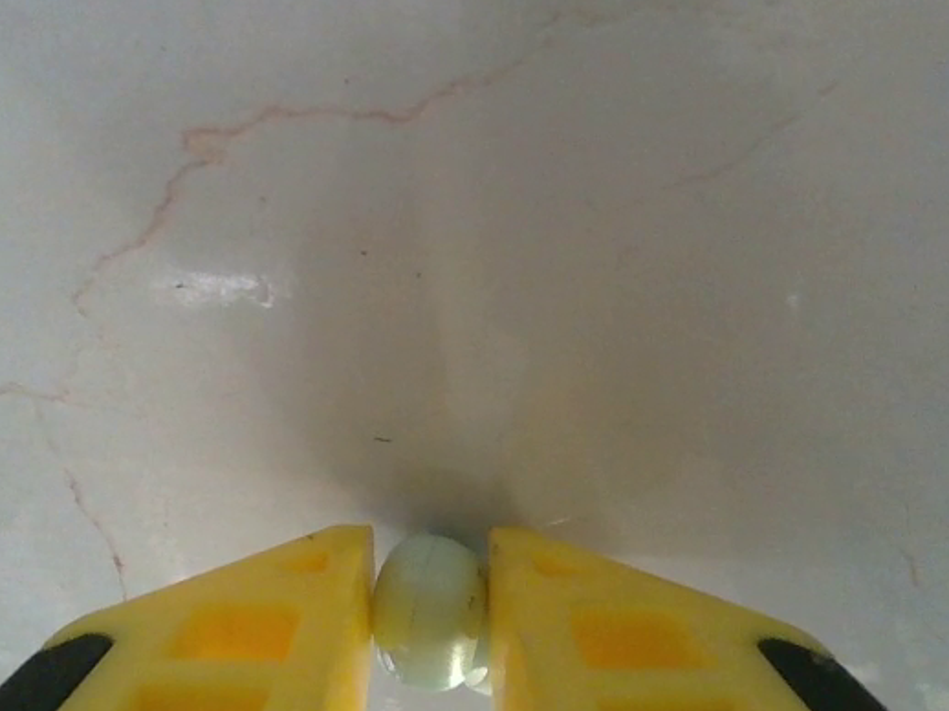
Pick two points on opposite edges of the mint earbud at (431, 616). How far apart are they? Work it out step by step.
True size ≈ 1.8 cm
Edge pixels: (431, 534), (431, 689)
Apparent size = 689 - 534 = 155 px
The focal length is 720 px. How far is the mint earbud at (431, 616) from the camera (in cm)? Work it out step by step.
Distance = focal length × true size / apparent size = 720 × 1.8 / 155 = 8.4 cm
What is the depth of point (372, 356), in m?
0.083
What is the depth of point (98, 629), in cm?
6.4
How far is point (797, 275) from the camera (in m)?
0.069
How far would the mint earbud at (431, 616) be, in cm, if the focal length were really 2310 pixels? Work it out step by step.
Distance = focal length × true size / apparent size = 2310 × 1.8 / 155 = 26.8 cm
